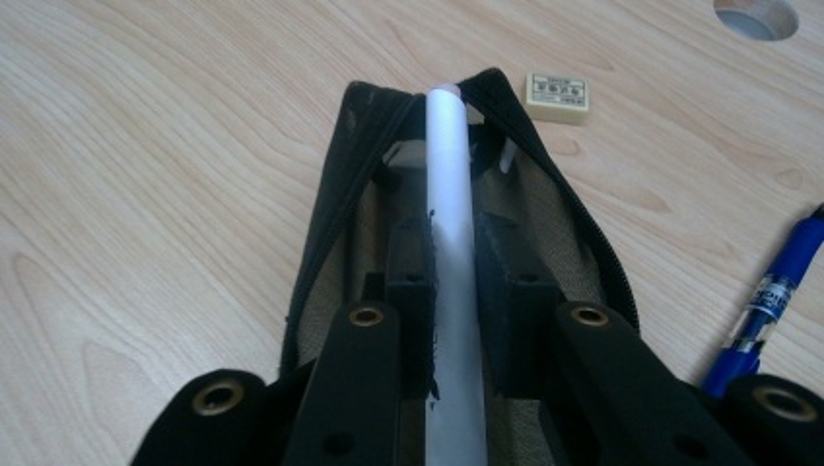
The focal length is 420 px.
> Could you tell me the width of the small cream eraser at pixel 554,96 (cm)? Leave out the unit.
3.2
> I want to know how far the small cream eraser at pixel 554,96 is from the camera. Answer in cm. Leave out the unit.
21.7
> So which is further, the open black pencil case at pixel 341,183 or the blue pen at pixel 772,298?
blue pen
